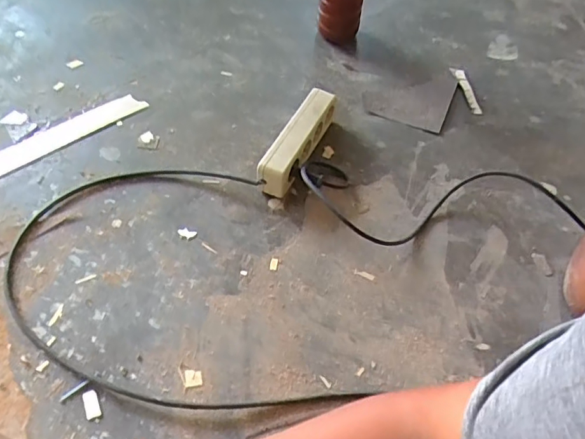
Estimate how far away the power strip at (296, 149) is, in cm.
79.2
